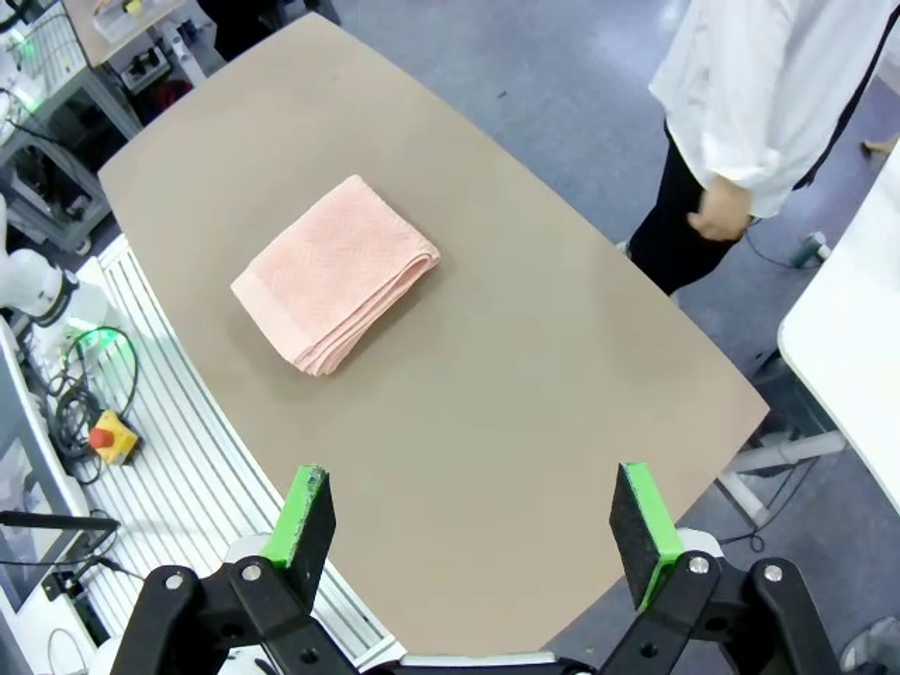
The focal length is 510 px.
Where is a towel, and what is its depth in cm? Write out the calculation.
Location: (332, 273)
Edge pixels: (269, 340), (393, 211)
Apparent size = √((393 - 269)² + (340 - 211)²) = 179 px
Real size ≈ 24.5 cm
Depth = focal length · real size / apparent size = 510 · 24.5 / 179 = 69.8 cm
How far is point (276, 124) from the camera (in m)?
0.842
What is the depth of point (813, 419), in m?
1.063
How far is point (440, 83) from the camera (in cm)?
196.3
